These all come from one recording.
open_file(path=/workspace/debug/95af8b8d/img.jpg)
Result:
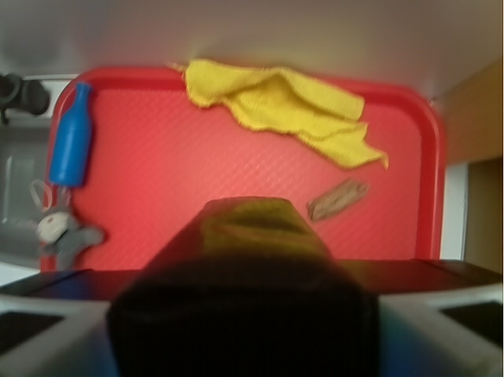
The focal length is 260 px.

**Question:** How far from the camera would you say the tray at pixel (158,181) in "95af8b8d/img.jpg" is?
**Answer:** 26.9cm

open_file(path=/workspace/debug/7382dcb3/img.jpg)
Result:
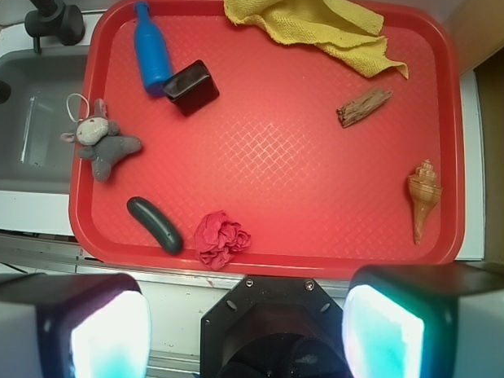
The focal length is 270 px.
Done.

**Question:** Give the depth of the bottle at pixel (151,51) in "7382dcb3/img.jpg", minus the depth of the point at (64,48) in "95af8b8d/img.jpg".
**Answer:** 3.8cm

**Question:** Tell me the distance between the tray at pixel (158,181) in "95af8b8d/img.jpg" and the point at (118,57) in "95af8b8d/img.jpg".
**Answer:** 12.8cm

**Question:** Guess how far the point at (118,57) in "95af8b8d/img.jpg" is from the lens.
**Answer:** 24.7cm

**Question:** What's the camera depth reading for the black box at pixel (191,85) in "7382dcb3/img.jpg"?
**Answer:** 25.1cm

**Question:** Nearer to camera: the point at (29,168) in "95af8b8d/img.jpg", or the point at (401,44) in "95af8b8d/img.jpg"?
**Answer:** the point at (401,44) in "95af8b8d/img.jpg"

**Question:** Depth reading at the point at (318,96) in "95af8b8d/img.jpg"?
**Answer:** 24.0cm

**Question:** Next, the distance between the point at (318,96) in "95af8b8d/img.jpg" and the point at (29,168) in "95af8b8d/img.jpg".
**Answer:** 31.8cm

